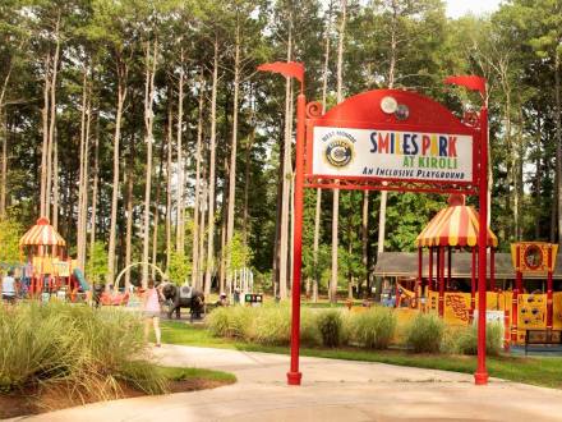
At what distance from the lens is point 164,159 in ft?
204

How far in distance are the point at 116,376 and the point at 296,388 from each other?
263cm

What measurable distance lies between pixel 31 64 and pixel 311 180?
45.8 m

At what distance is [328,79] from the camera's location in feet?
164

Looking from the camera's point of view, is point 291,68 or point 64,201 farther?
point 64,201

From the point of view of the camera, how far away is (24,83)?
53.5 meters

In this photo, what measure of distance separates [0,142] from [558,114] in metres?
42.6

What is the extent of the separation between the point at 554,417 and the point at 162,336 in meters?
12.1

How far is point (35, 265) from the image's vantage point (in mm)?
34881

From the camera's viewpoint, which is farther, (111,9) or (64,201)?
(64,201)

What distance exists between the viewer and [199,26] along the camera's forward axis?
4614 centimetres

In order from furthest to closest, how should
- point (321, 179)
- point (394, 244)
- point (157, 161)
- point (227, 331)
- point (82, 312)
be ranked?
point (157, 161)
point (394, 244)
point (227, 331)
point (321, 179)
point (82, 312)

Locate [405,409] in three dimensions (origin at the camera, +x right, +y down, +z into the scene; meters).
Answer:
(1.49, 2.37, 8.82)

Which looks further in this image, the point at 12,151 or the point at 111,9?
the point at 12,151

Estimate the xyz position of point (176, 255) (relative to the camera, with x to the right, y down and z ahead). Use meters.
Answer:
(-4.82, 2.04, 34.45)

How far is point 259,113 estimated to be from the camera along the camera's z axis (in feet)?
187

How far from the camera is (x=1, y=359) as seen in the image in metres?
8.46

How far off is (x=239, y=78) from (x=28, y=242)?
18.2 meters

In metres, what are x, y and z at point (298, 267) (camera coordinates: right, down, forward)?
(0.26, 0.86, 11.27)

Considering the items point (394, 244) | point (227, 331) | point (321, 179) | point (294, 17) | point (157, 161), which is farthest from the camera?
point (157, 161)

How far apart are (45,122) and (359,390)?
4304 cm

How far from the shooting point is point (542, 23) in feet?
141

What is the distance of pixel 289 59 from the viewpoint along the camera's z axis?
4309cm
